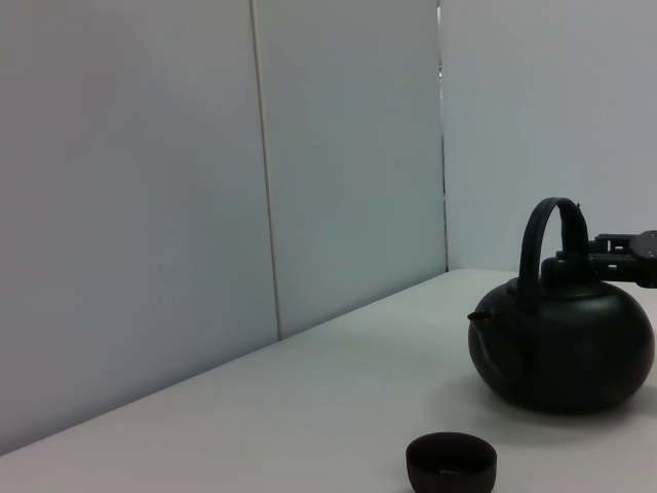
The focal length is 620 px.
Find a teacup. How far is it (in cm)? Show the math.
Position in the image: (451, 463)
Edges: (407, 462), (496, 462)
Span in the image = 496 − 407 = 89 px
Actual span ≈ 5.0 cm
Distance from the camera = focal length × actual span / span in the image = 620 × 5.0 / 89 = 34.8 cm
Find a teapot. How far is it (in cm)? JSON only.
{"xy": [559, 344], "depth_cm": 43.3}
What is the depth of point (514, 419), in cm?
45.8
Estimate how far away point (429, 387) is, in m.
0.53
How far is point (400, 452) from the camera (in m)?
0.42
